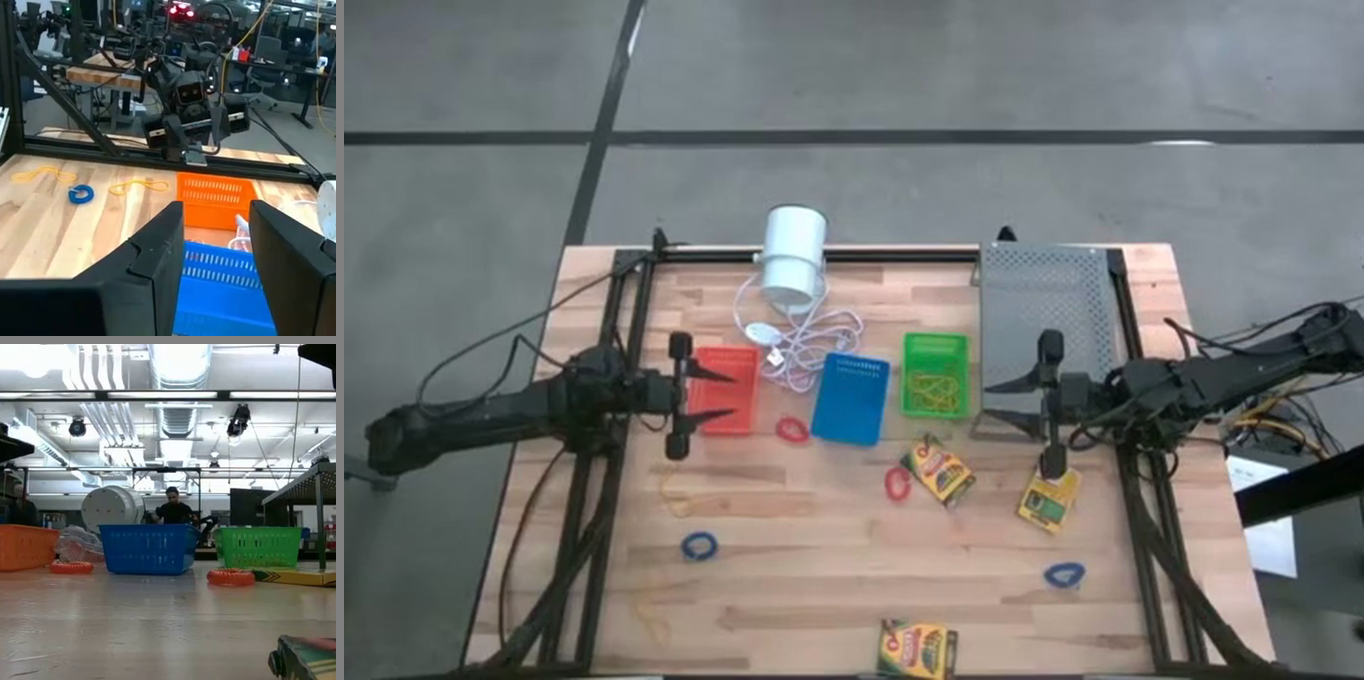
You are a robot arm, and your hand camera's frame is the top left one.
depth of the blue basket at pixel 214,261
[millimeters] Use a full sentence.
The blue basket at pixel 214,261 appears at a camera distance of 422 millimeters.
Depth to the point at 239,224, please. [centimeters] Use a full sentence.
Seen from the camera, the point at 239,224 lies at a depth of 49.3 centimeters.
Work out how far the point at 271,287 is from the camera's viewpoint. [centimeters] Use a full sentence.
From the lens, the point at 271,287 is about 8.4 centimeters away.
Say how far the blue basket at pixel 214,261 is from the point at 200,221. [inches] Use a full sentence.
Going straight from the blue basket at pixel 214,261 to the point at 200,221 covers 4.8 inches.
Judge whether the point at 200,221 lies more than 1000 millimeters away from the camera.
No
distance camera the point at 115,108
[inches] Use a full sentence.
The range from the camera to the point at 115,108 is 105.4 inches.
